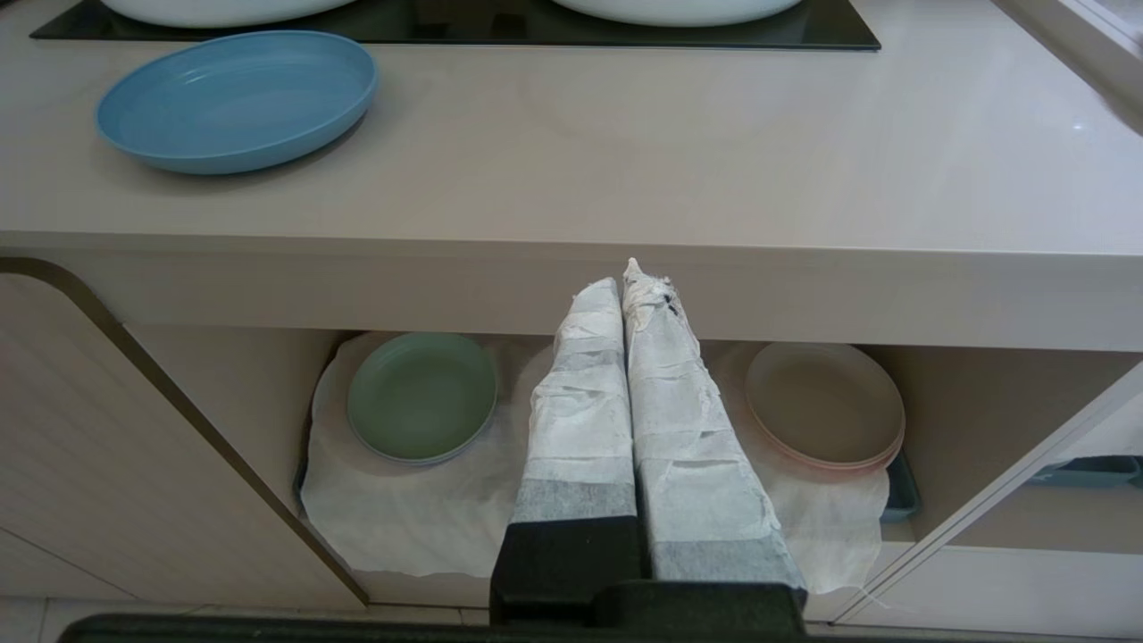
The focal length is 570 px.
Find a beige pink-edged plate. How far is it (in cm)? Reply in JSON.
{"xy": [826, 405], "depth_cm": 72.2}
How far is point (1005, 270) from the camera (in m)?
0.335
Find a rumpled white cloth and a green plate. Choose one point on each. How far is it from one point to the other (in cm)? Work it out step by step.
Rumpled white cloth: at (420, 517), depth ≈ 70.2 cm
Green plate: at (421, 395), depth ≈ 76.0 cm
Gap across the image ≈ 14.4 cm
Depth gap = 76.0 - 70.2 = 5.8 cm
Distance = √(gap across the image² + depth gap²) = √(14.4² + 5.8²) = 15.5 cm
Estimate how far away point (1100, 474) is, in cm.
74.1
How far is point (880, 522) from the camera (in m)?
0.701
